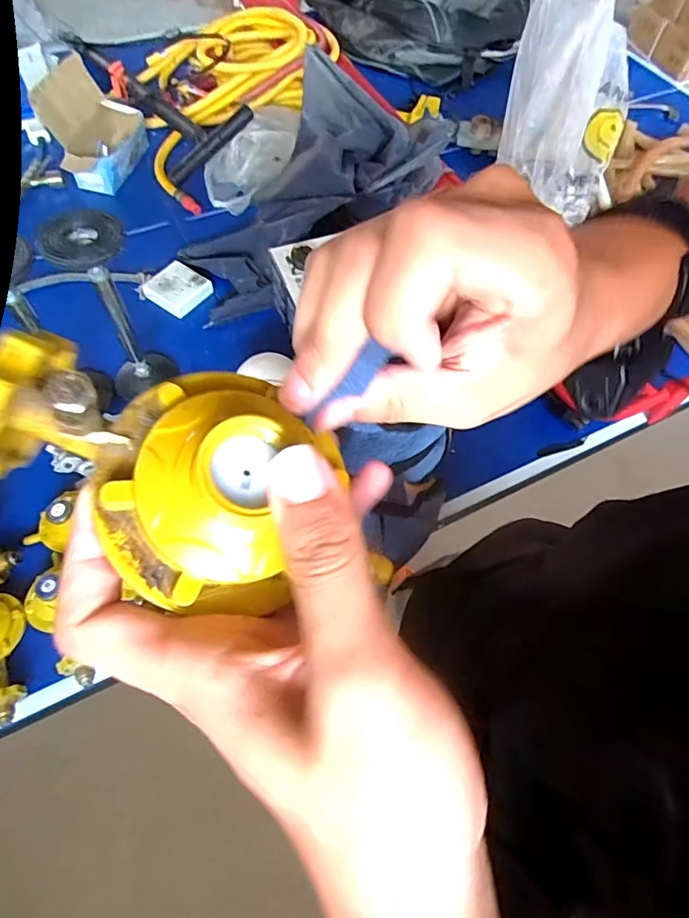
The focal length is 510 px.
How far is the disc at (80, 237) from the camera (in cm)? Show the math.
Endpoints: (37, 240), (123, 240)
Actual span ≈ 10.0 cm
Apparent span = 123 - 37 = 86 px
Depth = focal length × actual span / apparent span = 510 × 10.0 / 86 = 59.3 cm
